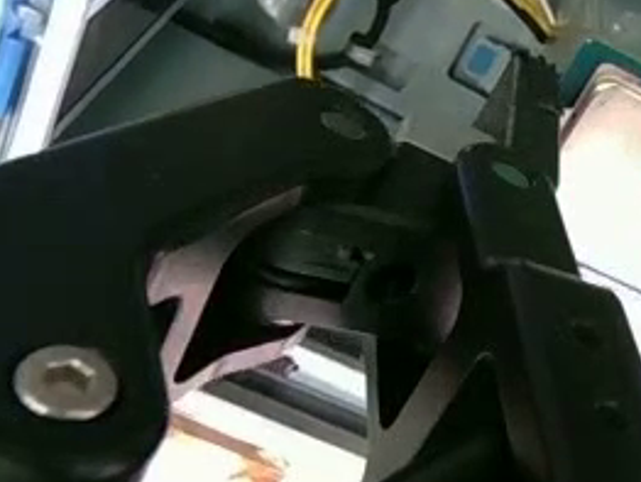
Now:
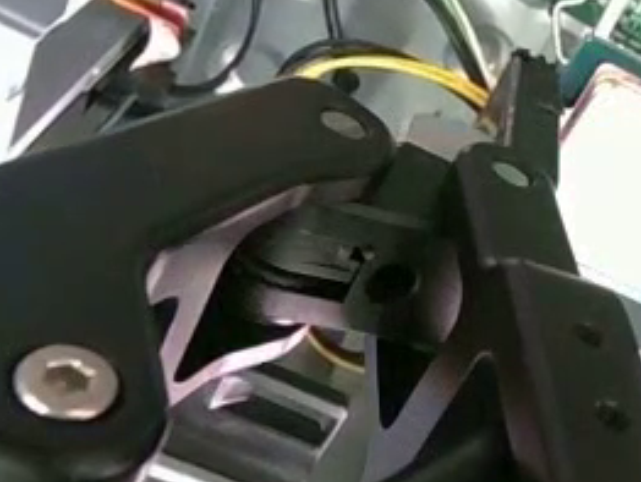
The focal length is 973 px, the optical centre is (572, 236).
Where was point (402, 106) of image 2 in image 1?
[442, 17]
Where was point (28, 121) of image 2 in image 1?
out of view
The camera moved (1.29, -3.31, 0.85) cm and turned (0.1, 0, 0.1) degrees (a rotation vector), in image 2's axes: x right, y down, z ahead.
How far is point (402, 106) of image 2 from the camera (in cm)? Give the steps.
Match in image 1: (442, 17)
Lens distortion: small
Without the rotation = (442, 17) rotated by (-0.1, 0, -0.1) degrees = (442, 19)
Shift in y = 19 - 106 = -87 px
Pixels from centre = 19 - 236 = -217 px
Depth = (focal length * move down - pixels from centre * move ahead) / shift = (973 * (-3.31) - (-217) * 0.85) / (-87) = (-3220.63 - (-184.45)) / (-87) = -3036.18 / (-87) = 34.9 cm
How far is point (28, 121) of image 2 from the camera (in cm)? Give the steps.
Match in image 1: out of view, so can't triangulate
Depth ~ 21.7 cm
